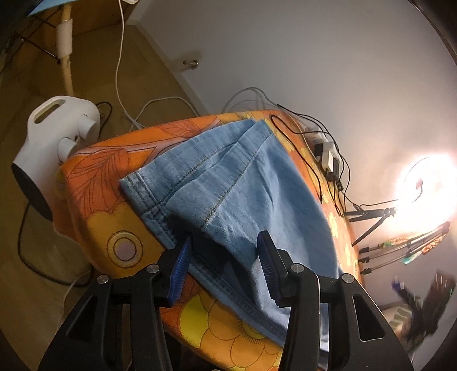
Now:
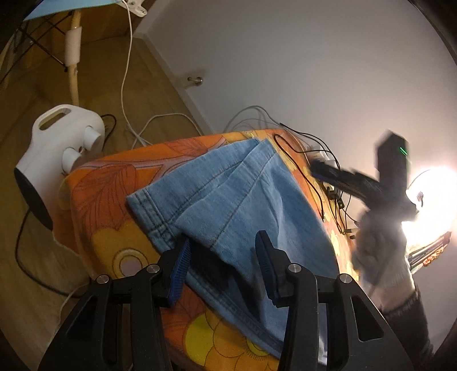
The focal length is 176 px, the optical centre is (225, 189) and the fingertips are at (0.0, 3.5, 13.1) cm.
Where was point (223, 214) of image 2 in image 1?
[216, 194]
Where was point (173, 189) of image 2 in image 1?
[166, 171]
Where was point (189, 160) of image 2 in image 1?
[182, 142]
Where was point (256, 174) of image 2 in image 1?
[251, 154]
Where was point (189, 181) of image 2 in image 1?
[182, 162]
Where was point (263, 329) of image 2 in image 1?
[259, 311]
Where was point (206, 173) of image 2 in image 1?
[199, 154]
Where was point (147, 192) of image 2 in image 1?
[139, 175]
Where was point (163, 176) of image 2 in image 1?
[156, 158]
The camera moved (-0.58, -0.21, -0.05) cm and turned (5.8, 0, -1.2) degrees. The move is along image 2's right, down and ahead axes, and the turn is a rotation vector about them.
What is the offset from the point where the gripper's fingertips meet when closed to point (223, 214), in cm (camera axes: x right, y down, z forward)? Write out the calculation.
In image 1: (216, 194)
Lens distortion: small
Corrected for the turn = (216, 194) rotated by (-5.8, 0, 1.2) degrees = (216, 212)
Parallax in x = 216 - 223 = -7 px, too small to triangulate
Depth by eye ≈ 13.8 cm
Right of the camera = (x - centre x) · depth / focal length = (223 - 225) · 13.8 / 176 = -0.2 cm
Down from the camera = (y - centre y) · depth / focal length = (214 - 189) · 13.8 / 176 = 2.0 cm
From the fingertips = (right, down, depth) - fingertips = (-0.2, 2.0, 13.8) - (0.0, 3.5, 13.1) = (-0.2, -1.5, 0.7) cm
Is that point where the fingertips would close? maybe
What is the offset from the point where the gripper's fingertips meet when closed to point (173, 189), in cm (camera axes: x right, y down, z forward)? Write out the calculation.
In image 1: (166, 171)
Lens distortion: small
Corrected for the turn = (166, 171) rotated by (-5.8, 0, 1.2) degrees = (167, 188)
Parallax in x = 167 - 173 = -6 px, too small to triangulate
Depth by eye ≈ 13.1 cm
Right of the camera = (x - centre x) · depth / focal length = (173 - 225) · 13.1 / 176 = -3.9 cm
Down from the camera = (y - centre y) · depth / focal length = (189 - 189) · 13.1 / 176 = 0.0 cm
From the fingertips = (right, down, depth) - fingertips = (-3.9, 0.0, 13.1) - (0.0, 3.5, 13.1) = (-3.9, -3.5, 0.0) cm
Is that point where the fingertips would close? no
